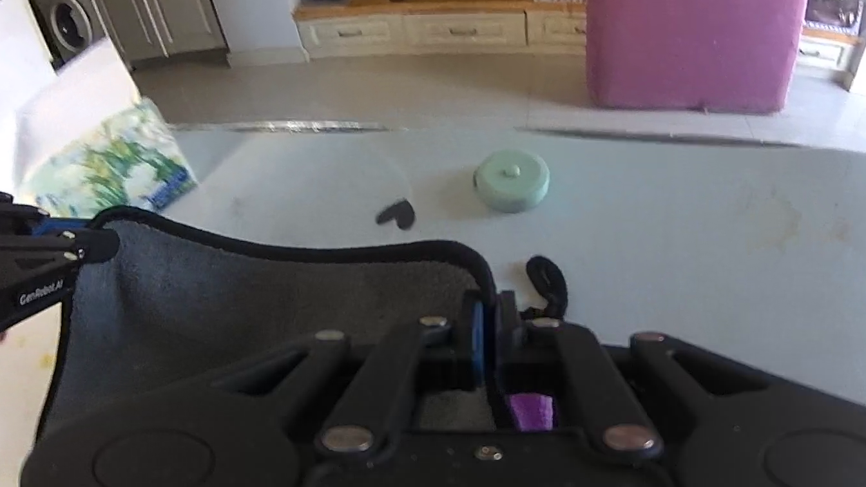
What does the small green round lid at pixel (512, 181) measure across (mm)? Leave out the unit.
51
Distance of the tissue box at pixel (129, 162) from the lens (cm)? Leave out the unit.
30.0
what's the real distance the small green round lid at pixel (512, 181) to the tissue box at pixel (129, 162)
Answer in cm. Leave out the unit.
30.3
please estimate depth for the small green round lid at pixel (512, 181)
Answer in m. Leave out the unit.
0.327
